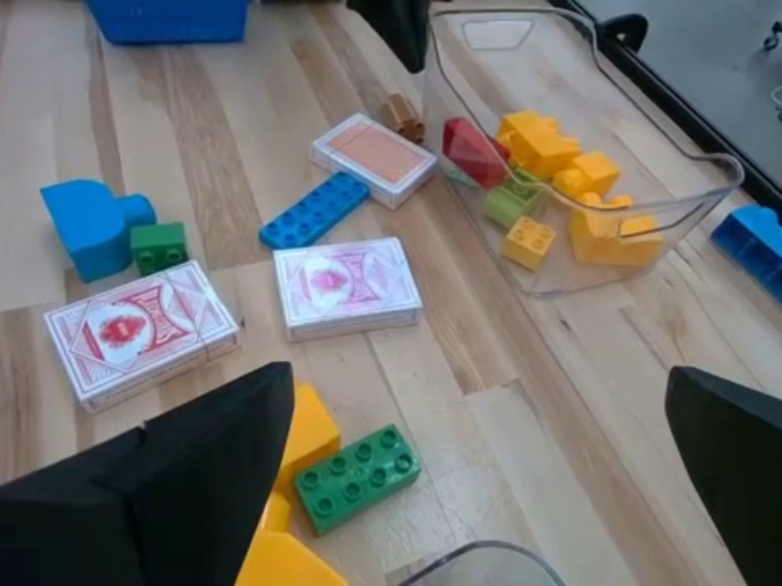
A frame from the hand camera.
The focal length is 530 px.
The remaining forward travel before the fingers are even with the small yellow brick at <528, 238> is 11.9 inches.
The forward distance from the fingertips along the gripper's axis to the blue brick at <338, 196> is 13.1 inches.
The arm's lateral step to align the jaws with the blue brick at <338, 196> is 3.5 inches to the left.
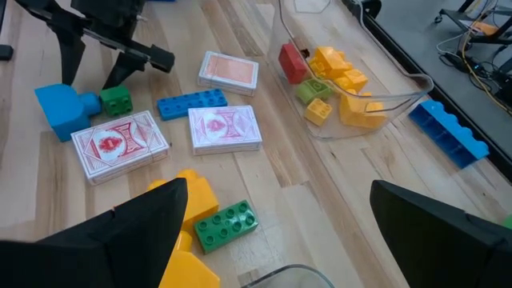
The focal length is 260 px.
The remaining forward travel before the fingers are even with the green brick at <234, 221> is 5.5 inches.
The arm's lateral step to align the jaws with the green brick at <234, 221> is 1.4 inches to the left.
